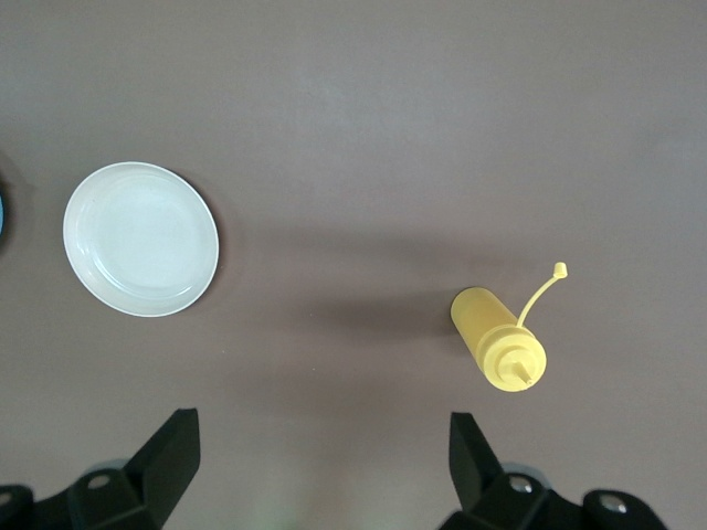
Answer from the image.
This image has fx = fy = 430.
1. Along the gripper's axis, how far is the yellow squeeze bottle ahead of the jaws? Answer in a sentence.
The forward offset of the yellow squeeze bottle from the gripper's fingertips along the approach axis is 6.3 inches.
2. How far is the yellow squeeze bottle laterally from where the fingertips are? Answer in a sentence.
The sideways correction needed to align the end effector with the yellow squeeze bottle is 5.1 inches to the right.
